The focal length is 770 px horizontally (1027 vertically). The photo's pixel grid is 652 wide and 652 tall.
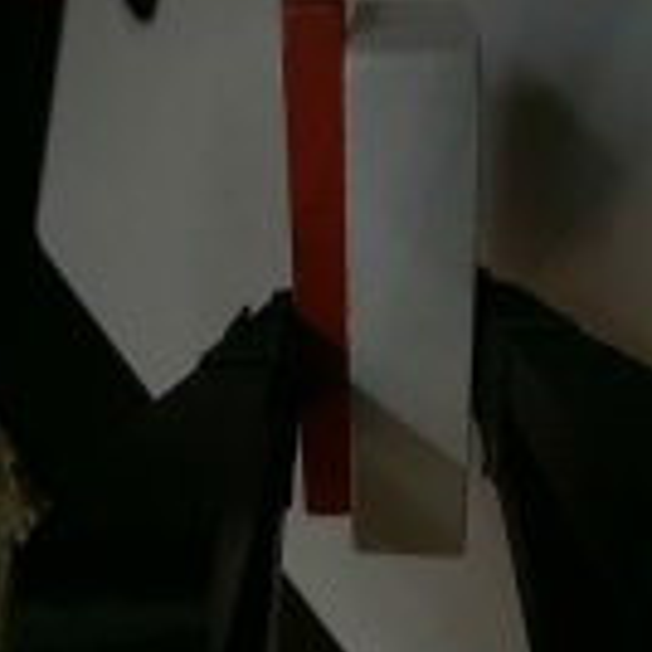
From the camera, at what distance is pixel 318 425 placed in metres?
0.134

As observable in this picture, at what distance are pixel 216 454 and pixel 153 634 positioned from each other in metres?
0.020

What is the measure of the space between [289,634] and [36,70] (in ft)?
0.595

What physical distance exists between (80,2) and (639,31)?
7.51 inches

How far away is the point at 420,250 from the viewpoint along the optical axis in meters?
0.118

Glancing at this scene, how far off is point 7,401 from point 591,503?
33.9cm

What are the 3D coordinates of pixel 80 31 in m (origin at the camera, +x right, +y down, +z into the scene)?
(-0.087, -0.078, 0.264)

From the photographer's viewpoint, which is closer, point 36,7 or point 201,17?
point 201,17

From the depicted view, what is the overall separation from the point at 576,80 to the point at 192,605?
12.2 centimetres

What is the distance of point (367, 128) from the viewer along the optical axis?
112 millimetres

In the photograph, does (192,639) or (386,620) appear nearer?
(192,639)

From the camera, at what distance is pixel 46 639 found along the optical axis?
73 mm

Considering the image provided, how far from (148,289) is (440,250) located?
17.5cm

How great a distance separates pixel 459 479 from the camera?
0.131m

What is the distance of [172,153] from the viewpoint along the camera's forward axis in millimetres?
248

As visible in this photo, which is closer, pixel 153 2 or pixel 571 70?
pixel 571 70

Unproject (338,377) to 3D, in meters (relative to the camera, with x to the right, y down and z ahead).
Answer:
(0.002, 0.006, 0.129)

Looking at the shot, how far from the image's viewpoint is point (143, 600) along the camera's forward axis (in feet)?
0.241

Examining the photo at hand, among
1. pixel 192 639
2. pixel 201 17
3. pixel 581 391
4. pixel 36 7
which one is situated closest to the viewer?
pixel 192 639

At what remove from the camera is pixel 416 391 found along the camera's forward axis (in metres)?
0.126

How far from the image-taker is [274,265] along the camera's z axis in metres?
0.228

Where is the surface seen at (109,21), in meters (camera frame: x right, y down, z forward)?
(-0.073, -0.077, 0.253)

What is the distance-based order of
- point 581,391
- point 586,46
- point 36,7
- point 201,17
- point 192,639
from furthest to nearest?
point 36,7
point 201,17
point 586,46
point 581,391
point 192,639
